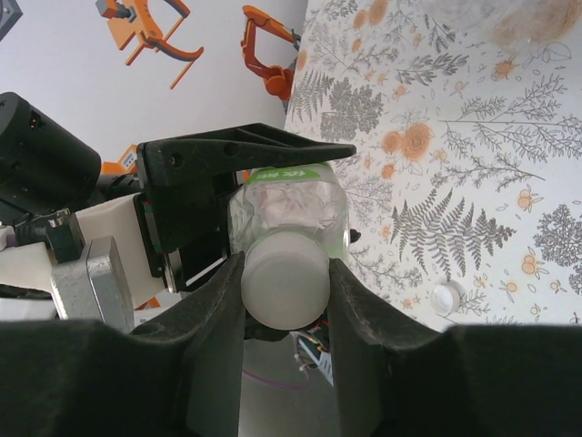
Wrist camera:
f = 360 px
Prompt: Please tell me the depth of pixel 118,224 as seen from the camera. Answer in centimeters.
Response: Its depth is about 18.5 centimeters.

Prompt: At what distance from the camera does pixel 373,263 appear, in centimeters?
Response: Looks like 49.6 centimeters.

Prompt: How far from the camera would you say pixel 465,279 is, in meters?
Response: Its depth is about 0.373 meters.

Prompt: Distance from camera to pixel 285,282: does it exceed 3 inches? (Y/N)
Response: Y.

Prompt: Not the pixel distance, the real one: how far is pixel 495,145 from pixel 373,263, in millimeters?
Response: About 216 millimeters, straight-line.

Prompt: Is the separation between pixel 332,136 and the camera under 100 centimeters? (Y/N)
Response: Y.

